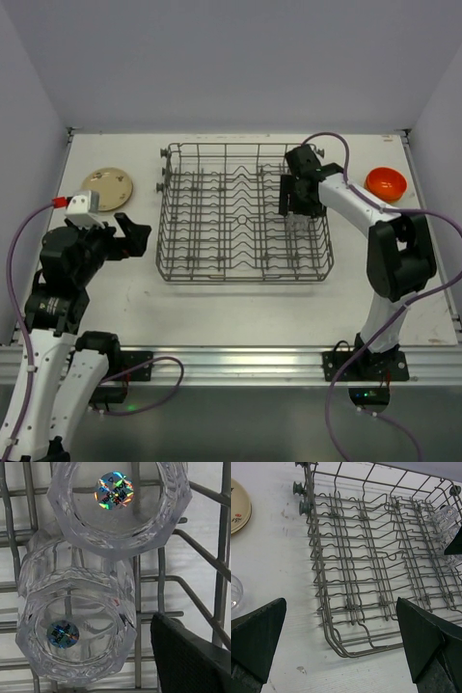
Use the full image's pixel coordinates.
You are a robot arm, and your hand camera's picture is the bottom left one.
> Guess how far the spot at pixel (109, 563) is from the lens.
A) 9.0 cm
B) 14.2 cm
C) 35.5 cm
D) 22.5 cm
B
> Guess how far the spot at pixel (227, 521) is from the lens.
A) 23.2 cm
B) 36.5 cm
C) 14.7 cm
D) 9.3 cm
C
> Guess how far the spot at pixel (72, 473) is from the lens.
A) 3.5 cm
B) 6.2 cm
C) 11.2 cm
C
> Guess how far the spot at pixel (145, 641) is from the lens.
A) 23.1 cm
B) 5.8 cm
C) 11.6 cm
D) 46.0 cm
A
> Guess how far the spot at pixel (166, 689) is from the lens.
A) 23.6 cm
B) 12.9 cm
B
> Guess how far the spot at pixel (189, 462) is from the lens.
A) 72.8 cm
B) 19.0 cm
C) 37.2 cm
B
